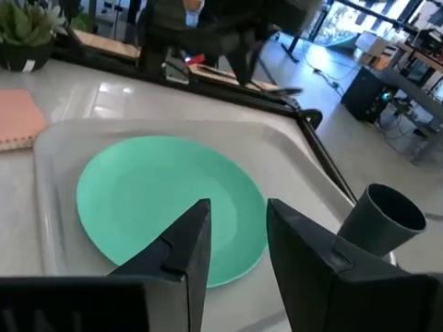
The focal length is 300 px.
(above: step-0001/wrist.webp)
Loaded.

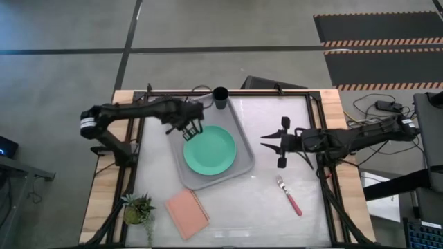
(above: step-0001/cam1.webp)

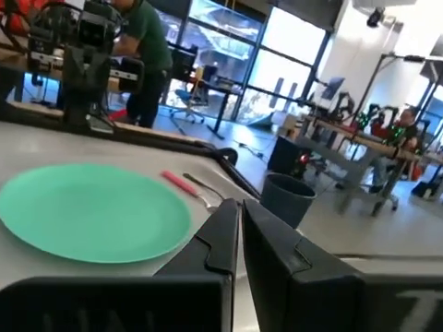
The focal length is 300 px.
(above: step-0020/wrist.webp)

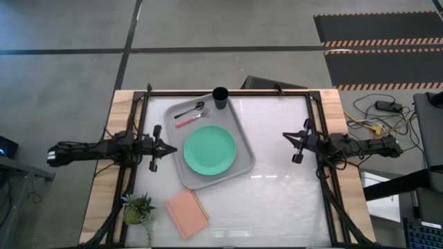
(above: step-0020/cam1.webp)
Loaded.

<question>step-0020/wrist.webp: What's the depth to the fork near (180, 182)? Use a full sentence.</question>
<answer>The camera is separated from the fork near (180, 182) by 58.3 centimetres.</answer>
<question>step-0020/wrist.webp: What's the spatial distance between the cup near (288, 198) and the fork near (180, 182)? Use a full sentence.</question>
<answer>A string stretched from the cup near (288, 198) to the fork near (180, 182) would measure 23.8 centimetres.</answer>
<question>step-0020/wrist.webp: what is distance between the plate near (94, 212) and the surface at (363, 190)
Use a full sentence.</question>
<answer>The vector from the plate near (94, 212) to the surface at (363, 190) has a length of 360.0 centimetres.</answer>
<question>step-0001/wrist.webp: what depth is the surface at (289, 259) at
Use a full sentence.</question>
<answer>The surface at (289, 259) has a depth from the camera of 8.2 centimetres.</answer>
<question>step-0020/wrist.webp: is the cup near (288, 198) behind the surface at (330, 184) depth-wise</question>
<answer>nope</answer>
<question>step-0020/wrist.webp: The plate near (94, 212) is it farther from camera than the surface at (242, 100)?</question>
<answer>nope</answer>
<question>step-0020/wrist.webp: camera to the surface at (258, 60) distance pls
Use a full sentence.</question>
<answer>The camera sees the surface at (258, 60) at a depth of 515.0 centimetres.</answer>
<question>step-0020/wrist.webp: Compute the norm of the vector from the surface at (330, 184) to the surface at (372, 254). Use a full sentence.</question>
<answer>The vector from the surface at (330, 184) to the surface at (372, 254) has a length of 165.4 centimetres.</answer>
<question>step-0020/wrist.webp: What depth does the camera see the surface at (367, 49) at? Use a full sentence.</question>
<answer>The distance between the lens and the surface at (367, 49) is 468.6 centimetres.</answer>
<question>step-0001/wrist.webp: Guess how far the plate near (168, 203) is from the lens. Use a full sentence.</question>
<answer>Along the camera's viewing axis, the plate near (168, 203) is 38.6 centimetres out.</answer>
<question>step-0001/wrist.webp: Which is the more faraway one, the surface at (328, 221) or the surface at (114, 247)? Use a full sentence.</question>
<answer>Seen from the camera, of the surface at (328, 221) and the surface at (114, 247) the further one is the surface at (328, 221).</answer>
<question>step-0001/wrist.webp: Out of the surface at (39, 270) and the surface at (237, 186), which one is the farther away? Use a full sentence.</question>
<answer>When the surface at (39, 270) and the surface at (237, 186) are compared by camera distance, the farther is the surface at (237, 186).</answer>
